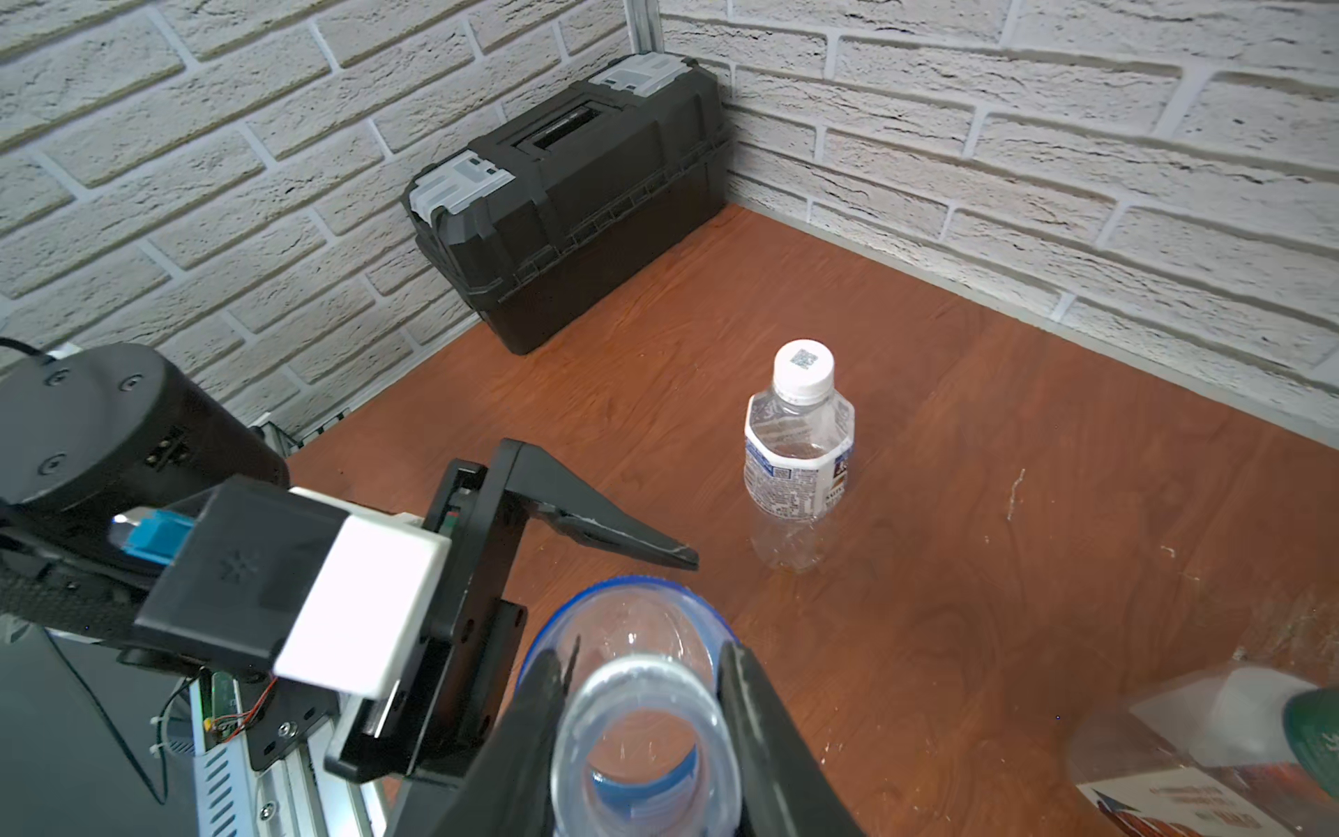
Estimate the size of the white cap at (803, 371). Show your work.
Real size ≈ 3.3 cm
Opposite edges: (802, 405), (805, 339)
Size in pixels = √((805 − 802)² + (405 − 339)²) = 66 px
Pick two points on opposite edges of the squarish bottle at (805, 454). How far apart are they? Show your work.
Real size ≈ 5.9 cm
Opposite edges: (745, 452), (850, 456)
Size in pixels = √((850 − 745)² + (456 − 452)²) = 105 px
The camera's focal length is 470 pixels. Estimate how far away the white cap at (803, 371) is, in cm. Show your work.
Distance from the camera = focal length × real size ÷ size in pixels = 470 × 3.3 ÷ 66 = 23.5 cm
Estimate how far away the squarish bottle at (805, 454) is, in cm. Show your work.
Distance from the camera = focal length × real size ÷ size in pixels = 470 × 5.9 ÷ 105 = 26.4 cm
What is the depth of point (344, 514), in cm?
10.0
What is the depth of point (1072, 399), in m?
0.437
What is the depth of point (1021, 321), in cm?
49.6
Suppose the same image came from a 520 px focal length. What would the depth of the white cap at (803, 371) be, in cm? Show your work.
Distance from the camera = focal length × real size ÷ size in pixels = 520 × 3.3 ÷ 66 = 26.0 cm
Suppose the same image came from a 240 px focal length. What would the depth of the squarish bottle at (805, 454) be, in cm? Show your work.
Distance from the camera = focal length × real size ÷ size in pixels = 240 × 5.9 ÷ 105 = 13.5 cm
